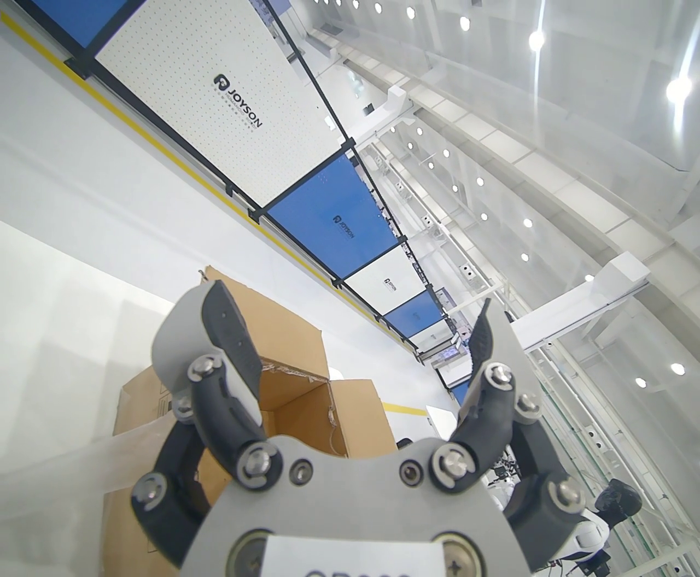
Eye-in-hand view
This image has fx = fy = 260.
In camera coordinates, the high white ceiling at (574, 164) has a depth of 6.58 m.
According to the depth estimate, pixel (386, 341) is 4.68 m from the camera.
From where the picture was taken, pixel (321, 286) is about 3.23 m away.
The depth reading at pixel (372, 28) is 6.77 m.
